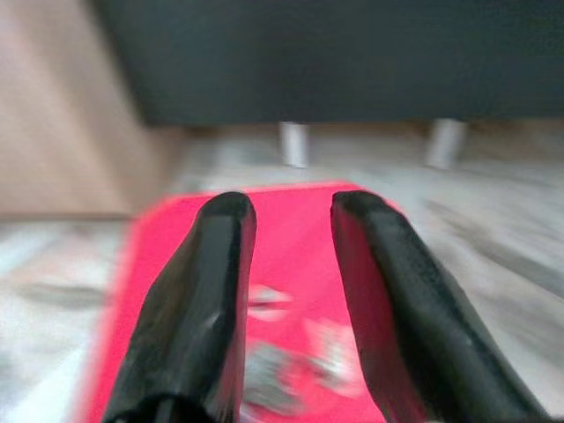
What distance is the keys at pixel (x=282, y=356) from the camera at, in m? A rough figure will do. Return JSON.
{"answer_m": 0.24}
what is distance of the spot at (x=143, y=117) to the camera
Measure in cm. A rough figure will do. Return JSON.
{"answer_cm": 84}
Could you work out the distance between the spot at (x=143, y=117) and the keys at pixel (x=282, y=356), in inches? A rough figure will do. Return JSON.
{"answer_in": 30}
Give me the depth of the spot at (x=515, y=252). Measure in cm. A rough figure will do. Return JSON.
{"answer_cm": 80}
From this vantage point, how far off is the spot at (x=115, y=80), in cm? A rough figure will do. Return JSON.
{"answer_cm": 77}
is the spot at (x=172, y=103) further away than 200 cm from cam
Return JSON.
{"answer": false}
